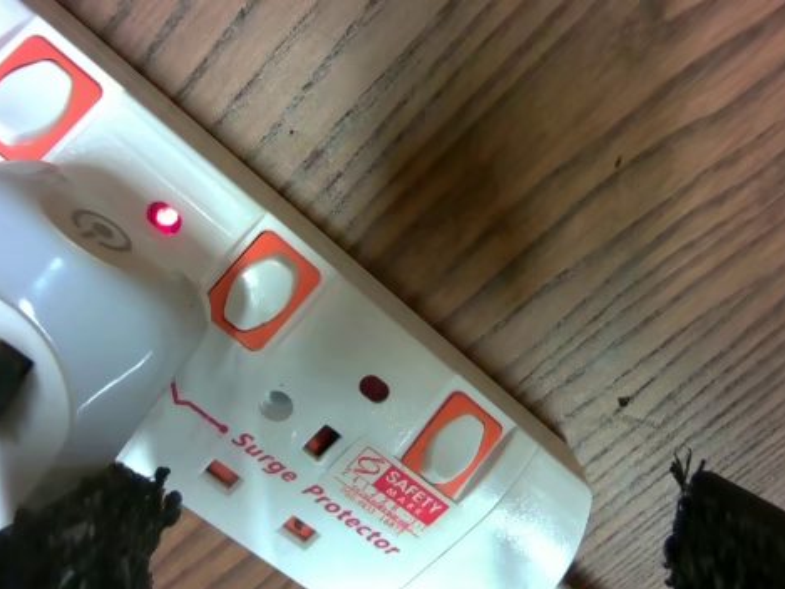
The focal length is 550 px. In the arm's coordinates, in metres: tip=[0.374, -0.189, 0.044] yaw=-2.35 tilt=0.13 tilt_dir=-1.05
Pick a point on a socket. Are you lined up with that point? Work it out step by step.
Socket: at (333, 342)
Going straight down, the gripper lands at: (416, 422)
Gap right in the image ≈ -0.018 m
Gap up in the image ≈ 0.018 m
Image right, in the arm's axes = (cos(yaw), sin(yaw)) = (cos(-2.35), sin(-2.35)) = (-0.703, -0.711)
Image up, in the arm's axes = (-sin(yaw), cos(yaw)) = (0.711, -0.703)
Move = gap right · image right + gap up · image up = -0.018 · (-0.703, -0.711) + 0.018 · (0.711, -0.703) = (0.025, 0.000) m
Target = tip + move = (0.374, -0.189) + (0.025, 0.000) = (0.399, -0.189) m
Length of the move = √(0.025² + 0.000²) = 0.025 m
Lined up (within 0.02 m)? 0.025 ≥ 0.02, so no
